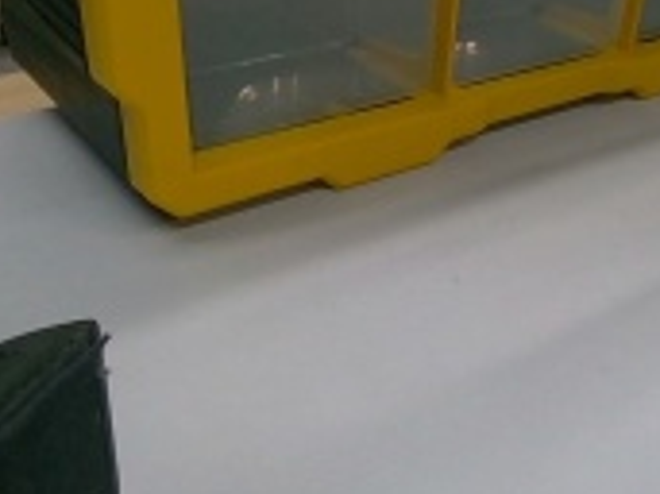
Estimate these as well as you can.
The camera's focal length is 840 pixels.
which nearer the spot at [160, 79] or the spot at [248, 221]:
the spot at [160, 79]
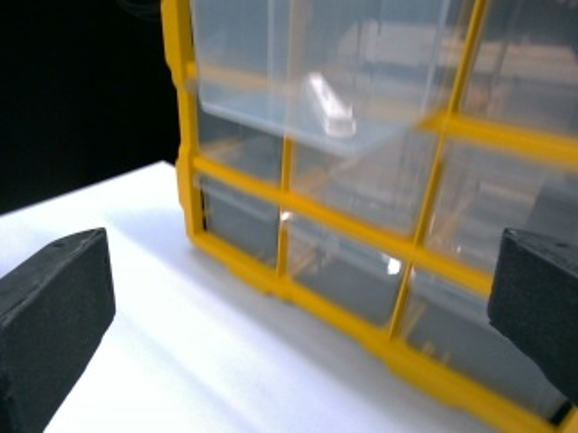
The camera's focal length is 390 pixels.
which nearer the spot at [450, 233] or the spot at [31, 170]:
the spot at [450, 233]
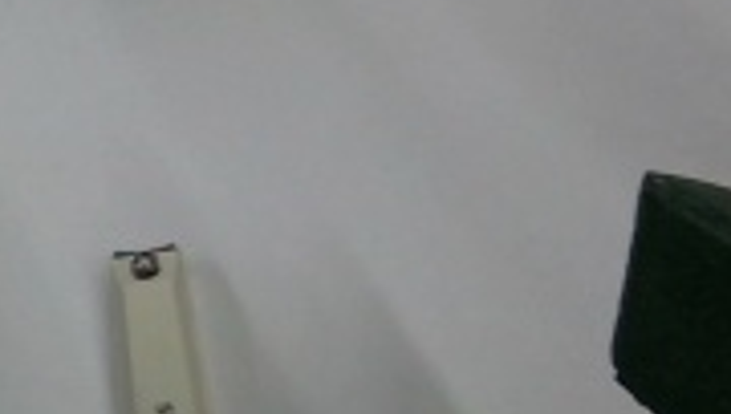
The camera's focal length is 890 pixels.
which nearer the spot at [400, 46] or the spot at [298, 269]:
the spot at [298, 269]
